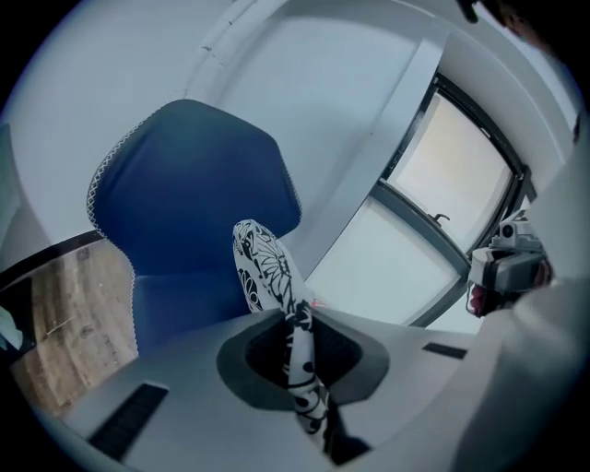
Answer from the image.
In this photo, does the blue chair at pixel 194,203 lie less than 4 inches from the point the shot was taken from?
No
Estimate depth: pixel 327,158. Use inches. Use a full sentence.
As far as I can tell, pixel 327,158 is 17.0 inches from the camera.
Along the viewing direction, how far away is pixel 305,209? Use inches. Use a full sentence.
The distance from the camera to pixel 305,209 is 20.2 inches.
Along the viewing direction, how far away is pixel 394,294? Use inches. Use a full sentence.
The estimated depth of pixel 394,294 from the camera is 31.8 inches.
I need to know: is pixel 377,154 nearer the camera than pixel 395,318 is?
Yes
